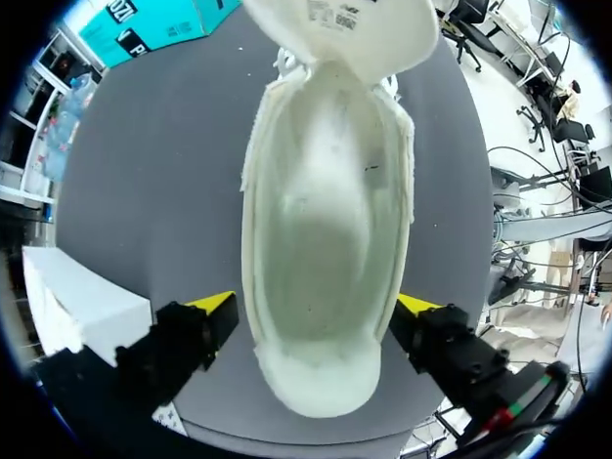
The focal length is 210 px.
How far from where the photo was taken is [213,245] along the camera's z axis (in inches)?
6.56

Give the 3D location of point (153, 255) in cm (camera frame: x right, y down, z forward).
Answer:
(-15.3, 2.7, 16.3)

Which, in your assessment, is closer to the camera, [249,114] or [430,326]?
[430,326]

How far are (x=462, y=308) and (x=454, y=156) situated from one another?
180 mm

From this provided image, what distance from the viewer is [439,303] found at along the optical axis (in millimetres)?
176

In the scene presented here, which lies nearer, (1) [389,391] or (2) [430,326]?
(2) [430,326]

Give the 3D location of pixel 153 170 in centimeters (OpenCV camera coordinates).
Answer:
(-16.1, -6.0, 16.5)

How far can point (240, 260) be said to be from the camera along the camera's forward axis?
167mm

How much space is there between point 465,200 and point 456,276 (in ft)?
0.288

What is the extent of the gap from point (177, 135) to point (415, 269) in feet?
0.908

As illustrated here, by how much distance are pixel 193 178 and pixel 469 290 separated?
0.323 metres

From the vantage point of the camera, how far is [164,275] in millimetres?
163

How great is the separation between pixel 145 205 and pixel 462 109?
0.417 meters

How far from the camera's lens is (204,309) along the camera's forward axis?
0.076 meters

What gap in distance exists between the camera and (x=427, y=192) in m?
0.179

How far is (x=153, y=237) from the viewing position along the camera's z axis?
0.163m

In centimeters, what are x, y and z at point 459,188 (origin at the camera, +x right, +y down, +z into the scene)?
(17.3, -4.5, 18.3)

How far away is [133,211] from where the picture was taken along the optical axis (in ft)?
0.534

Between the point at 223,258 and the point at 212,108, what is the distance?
0.499 ft

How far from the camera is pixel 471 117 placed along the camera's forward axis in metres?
0.191
